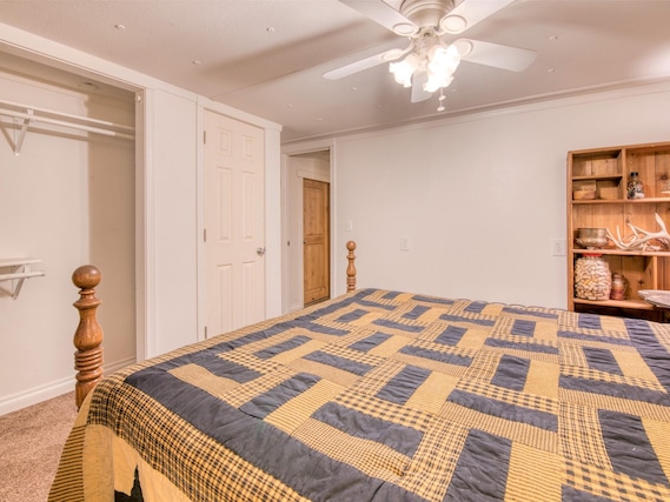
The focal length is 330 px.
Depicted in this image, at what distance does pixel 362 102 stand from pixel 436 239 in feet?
4.81

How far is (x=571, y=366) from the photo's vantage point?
1.08 m

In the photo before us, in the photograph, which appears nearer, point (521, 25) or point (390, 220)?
point (521, 25)

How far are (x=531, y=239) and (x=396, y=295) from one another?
1.53 meters

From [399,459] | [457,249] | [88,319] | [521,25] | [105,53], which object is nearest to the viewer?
[399,459]

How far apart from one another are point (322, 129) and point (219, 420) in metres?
3.36

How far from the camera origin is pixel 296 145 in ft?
13.9

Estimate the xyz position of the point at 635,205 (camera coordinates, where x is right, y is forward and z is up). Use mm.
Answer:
(2329, 2466, 357)

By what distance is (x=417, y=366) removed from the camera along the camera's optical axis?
3.67 ft

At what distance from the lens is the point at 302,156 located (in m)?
4.63

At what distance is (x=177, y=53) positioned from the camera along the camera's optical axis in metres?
2.13

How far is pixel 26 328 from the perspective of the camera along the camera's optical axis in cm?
242

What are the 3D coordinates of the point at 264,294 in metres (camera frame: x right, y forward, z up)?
(-0.73, 3.49, -0.45)

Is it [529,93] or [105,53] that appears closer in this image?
[105,53]

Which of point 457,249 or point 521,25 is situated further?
point 457,249

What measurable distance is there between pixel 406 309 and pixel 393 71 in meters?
1.22

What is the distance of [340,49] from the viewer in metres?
2.02

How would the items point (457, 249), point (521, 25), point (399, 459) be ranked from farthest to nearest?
point (457, 249) > point (521, 25) > point (399, 459)

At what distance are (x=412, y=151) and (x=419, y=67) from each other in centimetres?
189

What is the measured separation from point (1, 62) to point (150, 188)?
3.57 feet

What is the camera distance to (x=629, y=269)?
249 cm

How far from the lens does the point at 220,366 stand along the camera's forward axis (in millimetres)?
1129

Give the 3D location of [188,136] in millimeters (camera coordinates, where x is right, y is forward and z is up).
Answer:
(-1185, 2762, 932)
